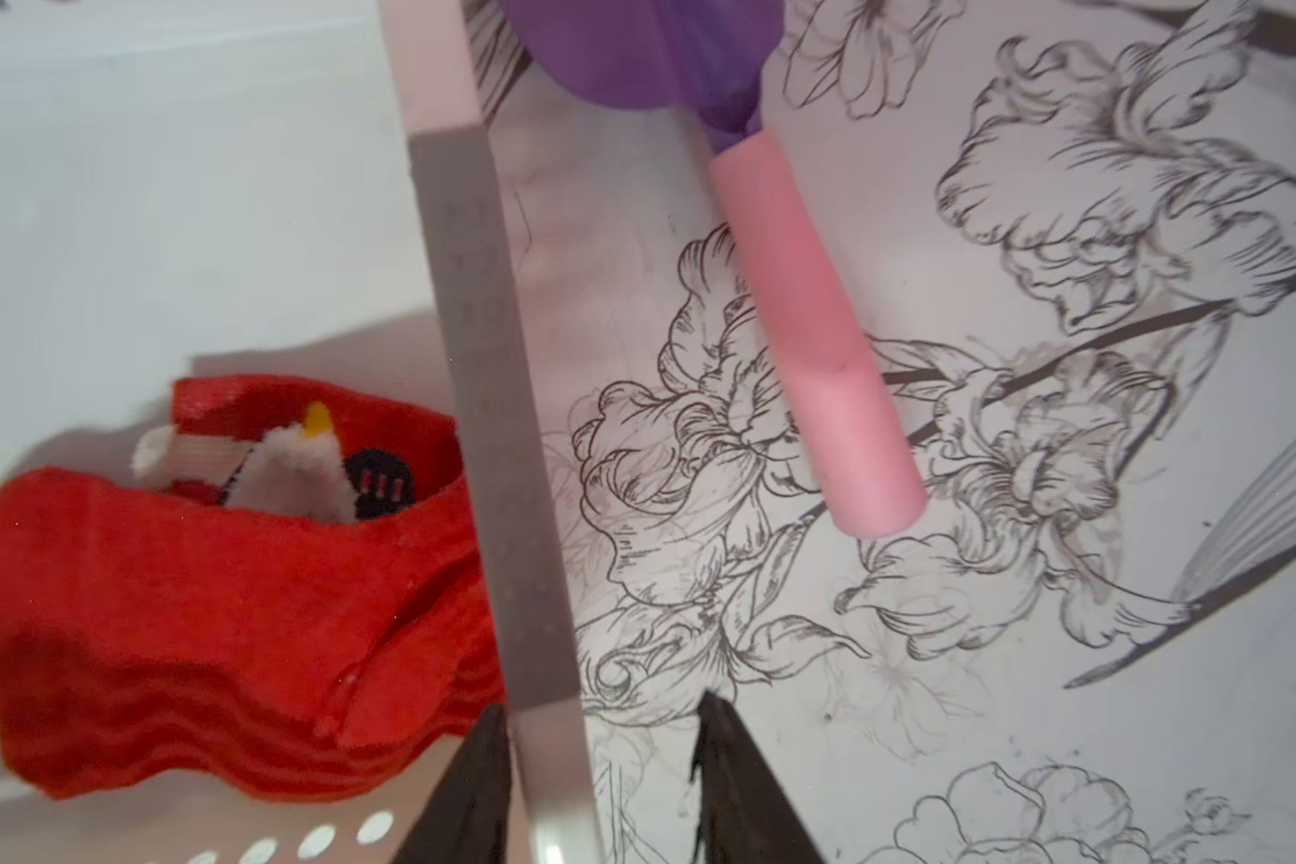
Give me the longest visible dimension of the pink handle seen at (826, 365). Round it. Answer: 10 cm
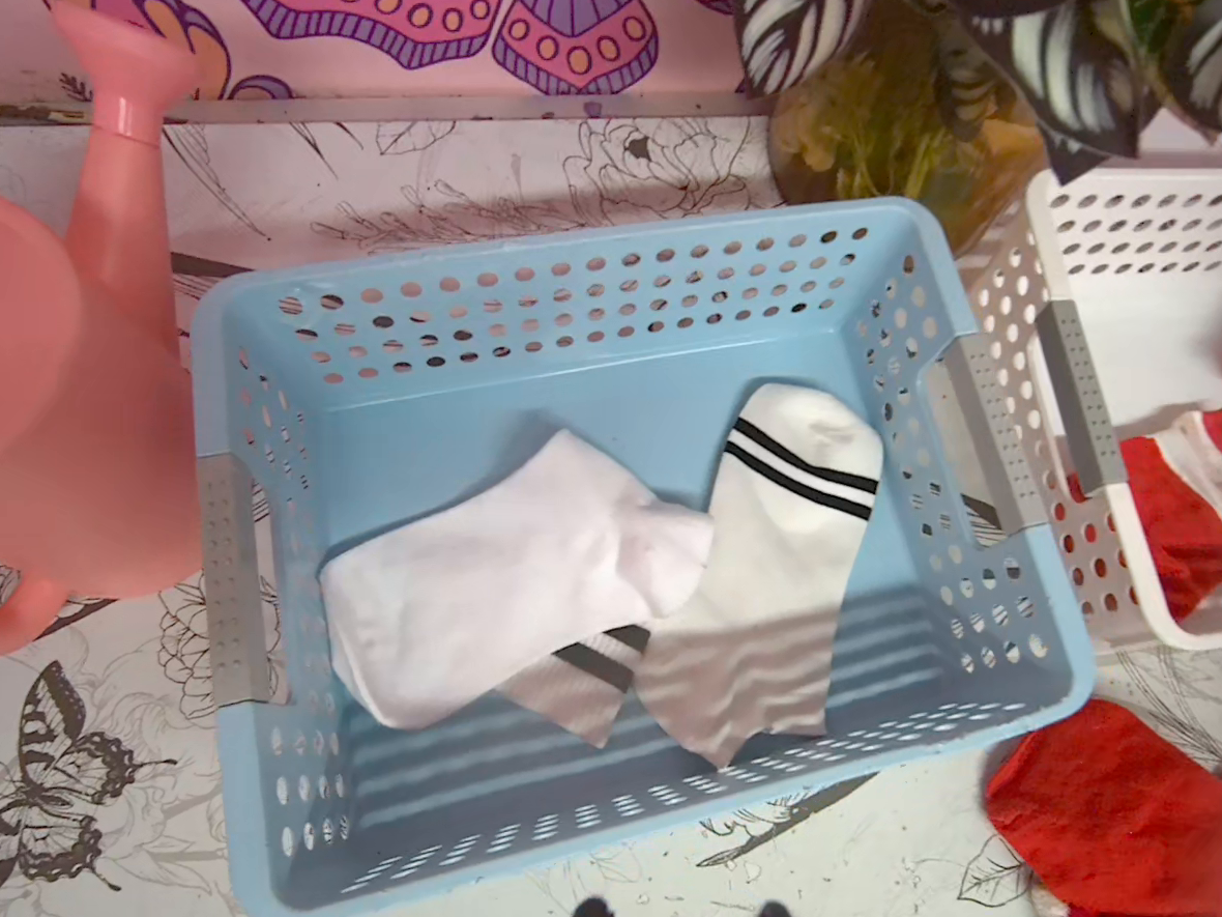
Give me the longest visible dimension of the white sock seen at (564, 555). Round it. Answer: 15 cm
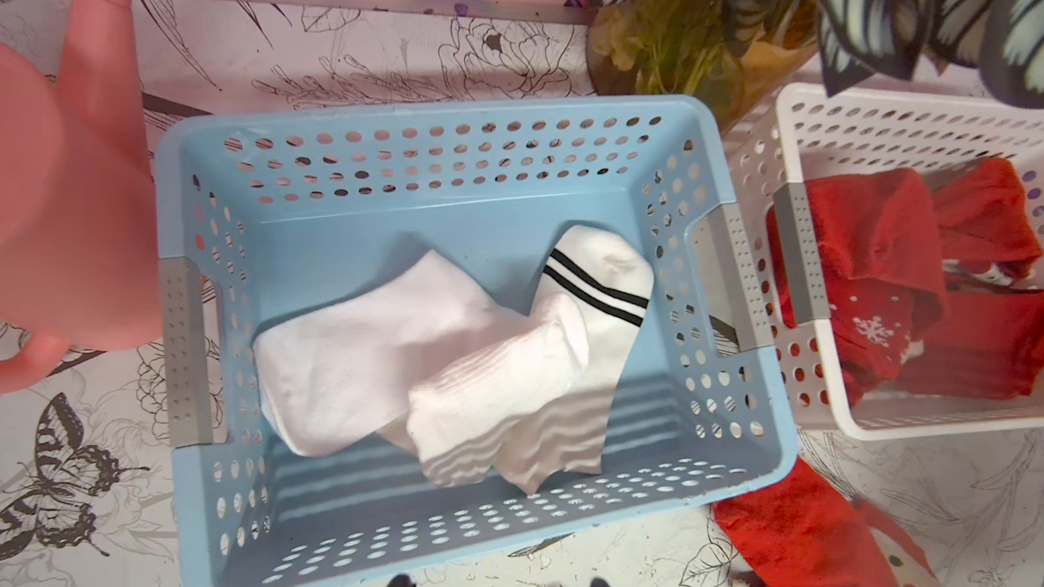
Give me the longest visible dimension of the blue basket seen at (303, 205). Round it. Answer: 30 cm
